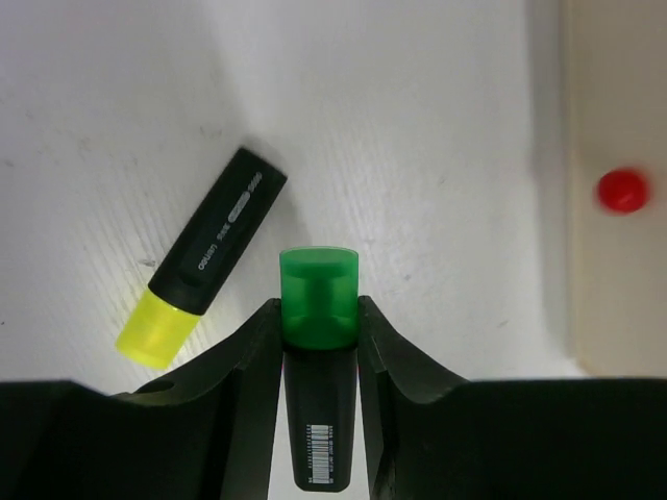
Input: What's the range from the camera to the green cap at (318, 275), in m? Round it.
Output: 0.12 m.
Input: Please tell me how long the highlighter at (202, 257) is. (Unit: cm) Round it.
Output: 10 cm.
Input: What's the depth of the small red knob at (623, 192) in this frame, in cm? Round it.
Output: 16 cm.
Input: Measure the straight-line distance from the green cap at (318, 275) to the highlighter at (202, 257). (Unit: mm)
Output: 69 mm.
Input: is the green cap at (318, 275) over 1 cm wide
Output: Yep.
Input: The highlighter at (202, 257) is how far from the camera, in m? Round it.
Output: 0.17 m.
